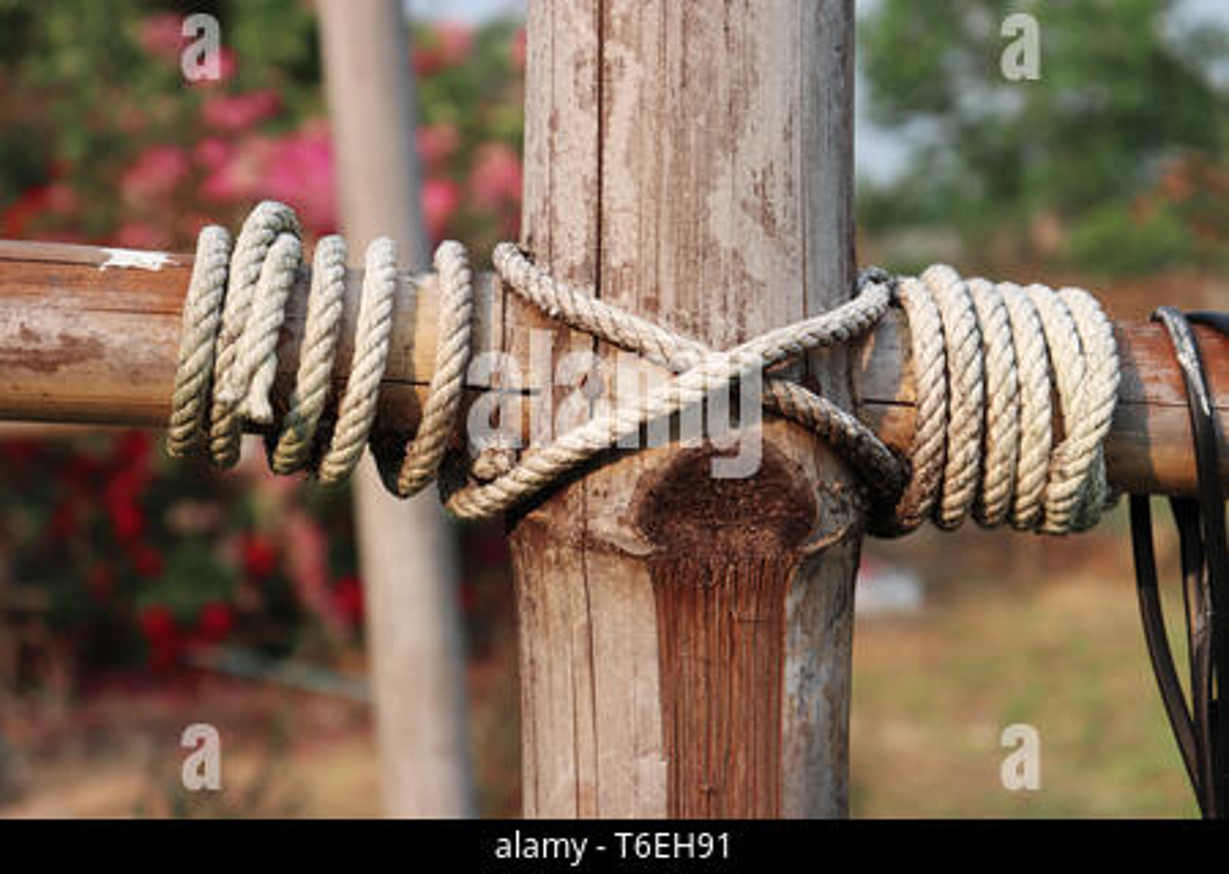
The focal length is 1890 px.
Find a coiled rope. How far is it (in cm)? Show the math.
Location: (946, 326)
Edges: (184, 342), (1110, 416)
Span in the image = √((1110 − 184)² + (416 − 342)²) = 929 px
Real span ≈ 26.0 cm
Depth = focal length × real span ÷ span in the image = 1890 × 26.0 ÷ 929 = 52.9 cm
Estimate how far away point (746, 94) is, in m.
0.52
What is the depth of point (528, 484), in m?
0.52
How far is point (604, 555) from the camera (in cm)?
52.4
